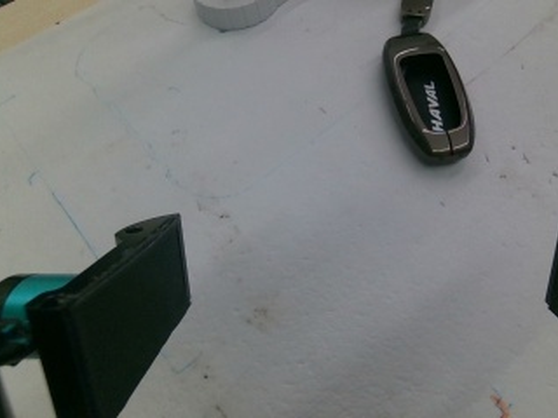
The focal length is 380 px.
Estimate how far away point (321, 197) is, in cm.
19.6
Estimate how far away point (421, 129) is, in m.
0.195
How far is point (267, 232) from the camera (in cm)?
18.9
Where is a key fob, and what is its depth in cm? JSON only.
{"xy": [428, 91], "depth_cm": 20.6}
